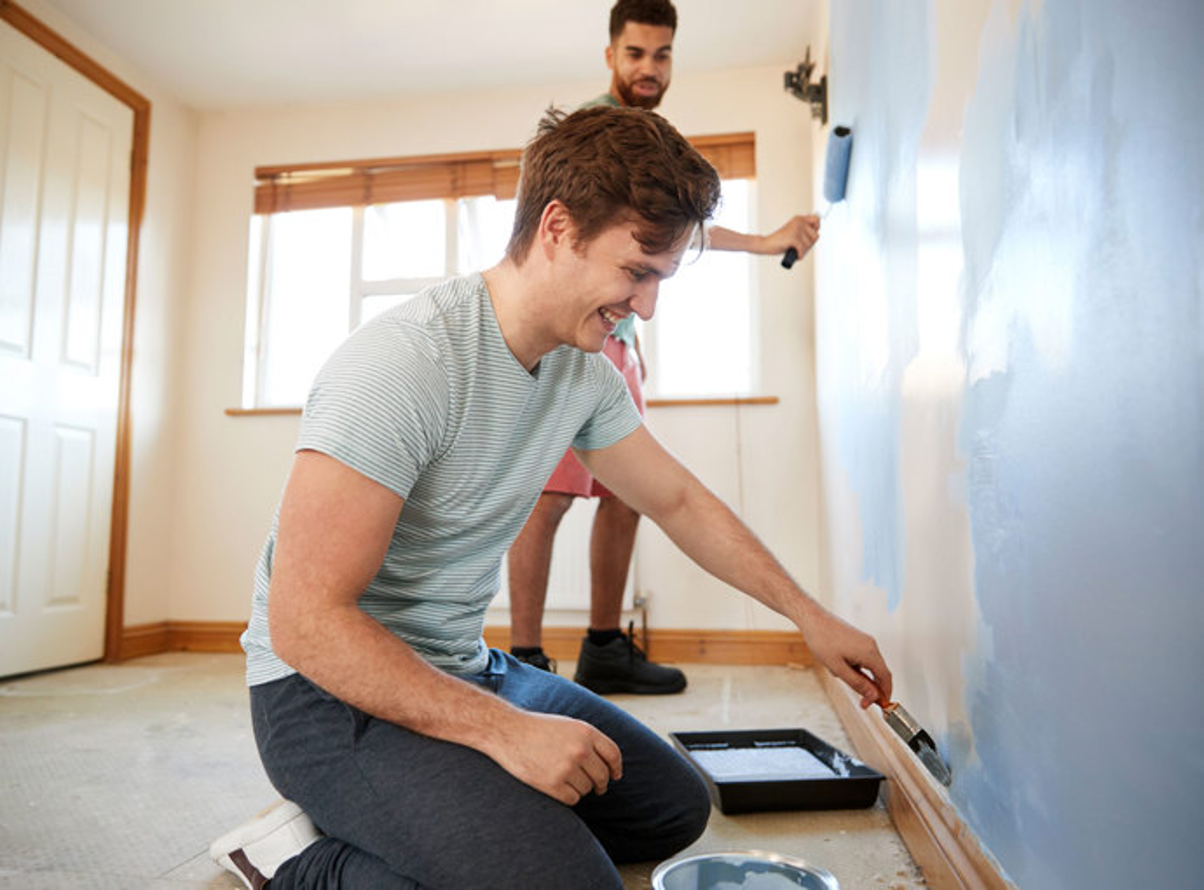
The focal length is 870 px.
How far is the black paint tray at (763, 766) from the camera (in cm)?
135.5
